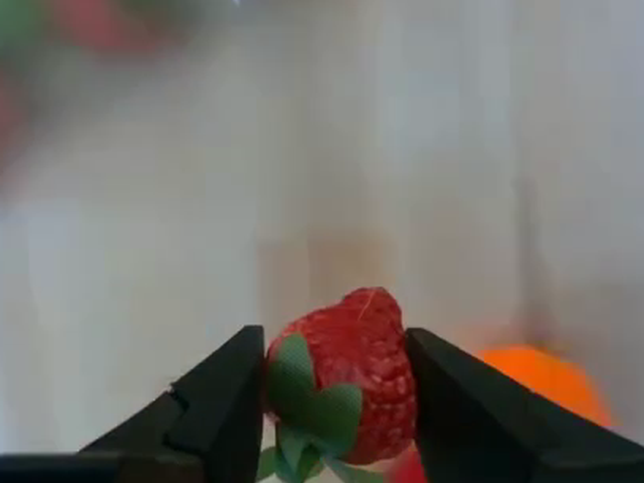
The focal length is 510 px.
Prompt: Work out how far the spot at 159,48 is from the camera's viewpoint.
Options: 6.6 inches | 11.8 inches
Response: 6.6 inches

Prompt: the red strawberry at 348,384 or the spot at 230,3 nearer to camera
Options: the spot at 230,3 | the red strawberry at 348,384
Response: the red strawberry at 348,384

Prompt: How much extra depth does the spot at 220,227 have over the spot at 353,331?
Options: 3.1 inches | 1.6 inches | 6.3 inches | 0.8 inches
Response: 3.1 inches

Prompt: Need depth of the spot at 372,246 from the camera.
Options: 18.6 inches | 11.1 inches | 6.6 inches
Response: 6.6 inches

Prompt: What's the range from the camera to the spot at 263,26?
Options: 3.0 inches | 6.5 inches
Response: 6.5 inches

